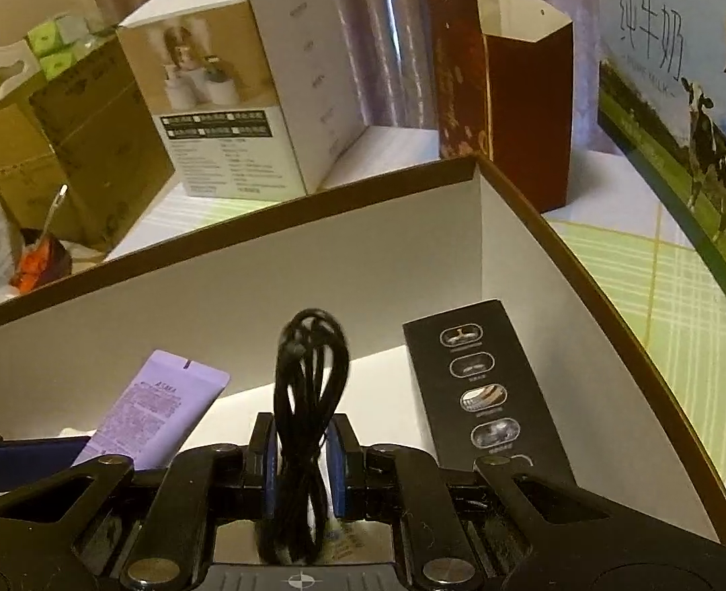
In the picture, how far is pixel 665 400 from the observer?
0.412ft

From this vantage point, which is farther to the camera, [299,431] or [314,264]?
[314,264]

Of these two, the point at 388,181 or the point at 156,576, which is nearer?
the point at 156,576

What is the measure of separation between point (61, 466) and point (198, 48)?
302 millimetres

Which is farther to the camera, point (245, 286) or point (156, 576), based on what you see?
point (245, 286)

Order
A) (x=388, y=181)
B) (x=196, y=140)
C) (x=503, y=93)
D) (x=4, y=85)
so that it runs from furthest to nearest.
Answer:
(x=4, y=85), (x=196, y=140), (x=503, y=93), (x=388, y=181)

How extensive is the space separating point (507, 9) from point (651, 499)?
1.121ft

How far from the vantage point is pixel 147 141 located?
3.621ft

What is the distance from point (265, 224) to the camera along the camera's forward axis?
8.59 inches

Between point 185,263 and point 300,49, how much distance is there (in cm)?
23.1

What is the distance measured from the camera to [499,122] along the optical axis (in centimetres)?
29.6

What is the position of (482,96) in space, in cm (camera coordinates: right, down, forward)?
(7.6, -12.2, 28.8)

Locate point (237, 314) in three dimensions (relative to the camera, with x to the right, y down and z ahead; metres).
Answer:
(-0.063, 0.009, 0.247)

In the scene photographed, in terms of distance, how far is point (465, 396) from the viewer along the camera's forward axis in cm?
17.8

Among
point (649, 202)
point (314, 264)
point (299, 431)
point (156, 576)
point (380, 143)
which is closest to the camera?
point (156, 576)

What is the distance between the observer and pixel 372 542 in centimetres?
21.3

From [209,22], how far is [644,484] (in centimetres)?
36.4

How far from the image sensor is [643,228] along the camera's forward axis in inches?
13.14

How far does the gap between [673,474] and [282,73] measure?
0.344 meters

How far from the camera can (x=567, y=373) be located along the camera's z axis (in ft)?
0.613

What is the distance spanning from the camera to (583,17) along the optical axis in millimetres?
931

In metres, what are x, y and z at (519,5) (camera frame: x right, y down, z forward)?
(0.121, -0.211, 0.314)

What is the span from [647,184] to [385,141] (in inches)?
9.65
